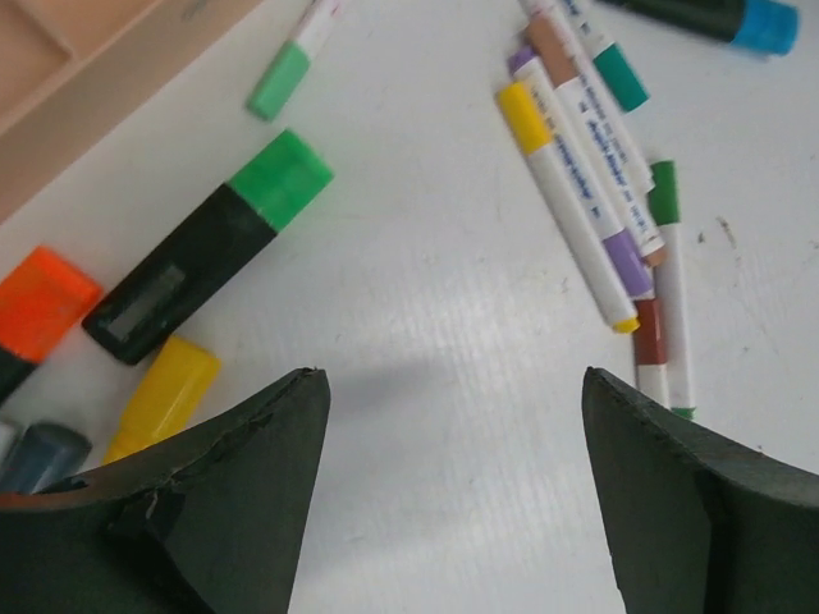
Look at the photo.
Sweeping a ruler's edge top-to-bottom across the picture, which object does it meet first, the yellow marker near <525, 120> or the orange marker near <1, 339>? The yellow marker.
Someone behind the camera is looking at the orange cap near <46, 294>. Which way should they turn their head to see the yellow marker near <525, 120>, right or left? Right.
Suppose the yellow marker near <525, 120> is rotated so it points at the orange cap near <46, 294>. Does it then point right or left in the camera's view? Left.
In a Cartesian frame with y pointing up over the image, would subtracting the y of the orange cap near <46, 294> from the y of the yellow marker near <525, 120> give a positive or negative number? Positive.
